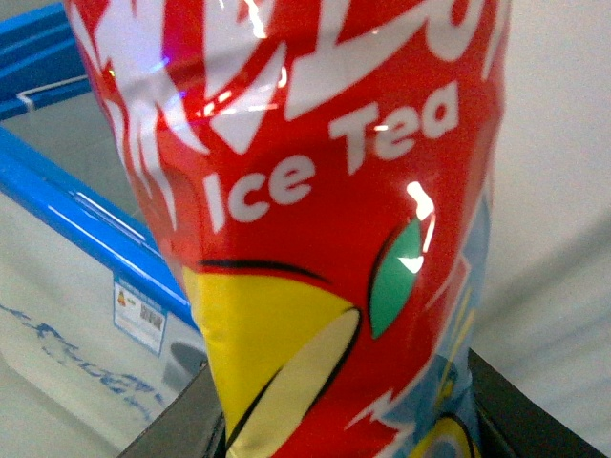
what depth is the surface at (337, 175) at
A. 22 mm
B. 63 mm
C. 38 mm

B

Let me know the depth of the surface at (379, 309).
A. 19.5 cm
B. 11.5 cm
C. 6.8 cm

C

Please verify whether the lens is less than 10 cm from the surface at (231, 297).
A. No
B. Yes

B

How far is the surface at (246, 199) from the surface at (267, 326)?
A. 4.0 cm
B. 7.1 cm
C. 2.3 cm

C

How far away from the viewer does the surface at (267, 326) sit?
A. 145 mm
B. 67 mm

B

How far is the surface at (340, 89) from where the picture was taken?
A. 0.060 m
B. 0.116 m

A

